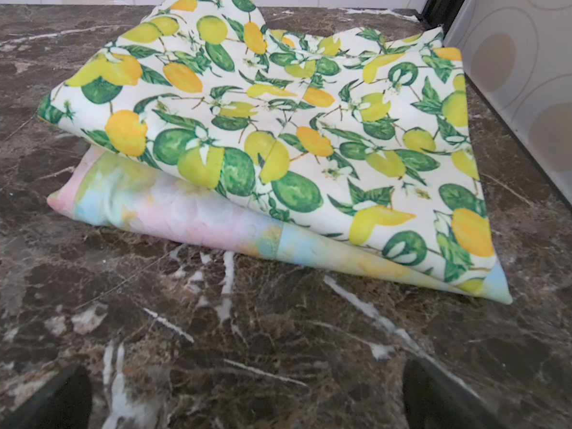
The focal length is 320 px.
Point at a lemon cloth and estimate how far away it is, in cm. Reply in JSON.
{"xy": [320, 129], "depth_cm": 19.3}
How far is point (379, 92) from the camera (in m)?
0.22
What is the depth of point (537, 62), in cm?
31.0
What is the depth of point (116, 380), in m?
0.15
